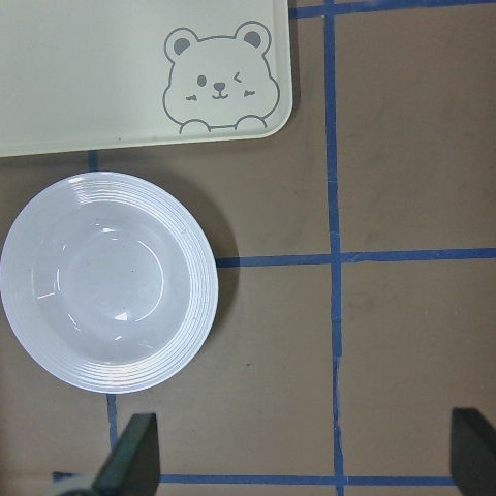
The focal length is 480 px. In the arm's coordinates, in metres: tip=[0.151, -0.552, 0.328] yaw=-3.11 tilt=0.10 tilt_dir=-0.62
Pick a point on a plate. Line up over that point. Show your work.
Plate: pixel (109, 276)
Going straight down, the gripper lands at: (303, 286)
Error right in the image: about -0.204 m
Error up in the image: about 0.013 m
Image right, in the arm's axes = (cos(yaw), sin(yaw)) = (cos(-3.11), sin(-3.11)) = (-1.000, -0.032)
Image up, in the arm's axes = (-sin(yaw), cos(yaw)) = (0.032, -1.000)
Move = error right * image right + error up * image up = -0.204 * (-1.000, -0.032) + 0.013 * (0.032, -1.000) = (0.204, -0.006) m
Target = tip + move = (0.151, -0.552) + (0.204, -0.006) = (0.355, -0.558) m
Distance to move = sqrt(0.204^2 + (-0.006)^2) = 0.204 m
Lined up before moving (within 0.02 m)? 0.204 >= 0.02, so no
